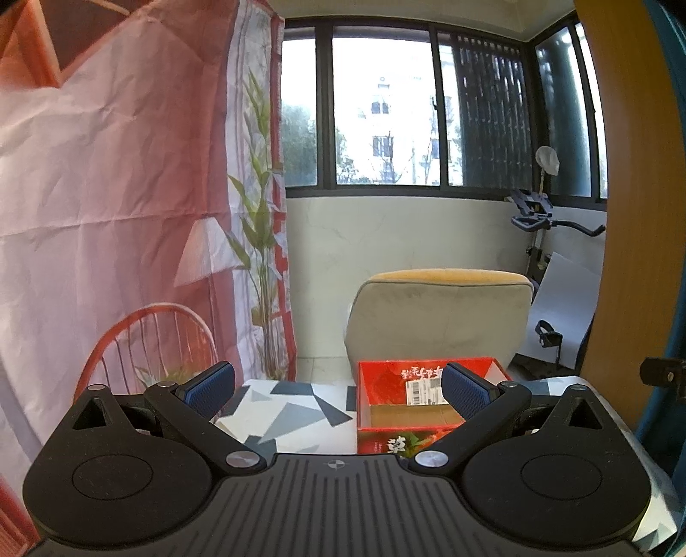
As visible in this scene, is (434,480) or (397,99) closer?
(434,480)

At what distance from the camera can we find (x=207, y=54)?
0.601 m

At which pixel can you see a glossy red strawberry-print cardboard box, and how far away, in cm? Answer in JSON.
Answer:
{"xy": [422, 411], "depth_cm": 60.4}

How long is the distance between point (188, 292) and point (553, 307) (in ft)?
4.812

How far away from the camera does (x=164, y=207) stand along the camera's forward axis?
1.701ft

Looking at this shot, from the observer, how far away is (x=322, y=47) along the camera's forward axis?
1568mm

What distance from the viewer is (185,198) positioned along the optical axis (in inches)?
22.73

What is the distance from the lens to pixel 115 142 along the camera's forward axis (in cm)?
38.7

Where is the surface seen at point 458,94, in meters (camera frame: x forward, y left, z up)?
(1.599, -0.737, 1.177)

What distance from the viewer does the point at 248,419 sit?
607mm

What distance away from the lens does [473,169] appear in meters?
1.699

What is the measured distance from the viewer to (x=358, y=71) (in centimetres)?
160.9

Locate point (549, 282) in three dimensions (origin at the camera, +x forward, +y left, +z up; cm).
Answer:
(126.9, -100.1, 1.7)

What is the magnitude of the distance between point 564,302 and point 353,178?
1.327 metres

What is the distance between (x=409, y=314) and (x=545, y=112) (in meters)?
1.877

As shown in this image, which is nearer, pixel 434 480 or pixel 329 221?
pixel 434 480

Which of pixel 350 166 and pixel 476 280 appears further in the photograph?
pixel 350 166

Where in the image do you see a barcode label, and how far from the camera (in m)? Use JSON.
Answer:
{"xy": [424, 387], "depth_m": 0.610}

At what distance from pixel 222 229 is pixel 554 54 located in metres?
2.127

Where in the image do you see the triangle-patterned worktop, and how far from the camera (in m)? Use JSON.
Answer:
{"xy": [291, 411], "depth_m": 0.642}
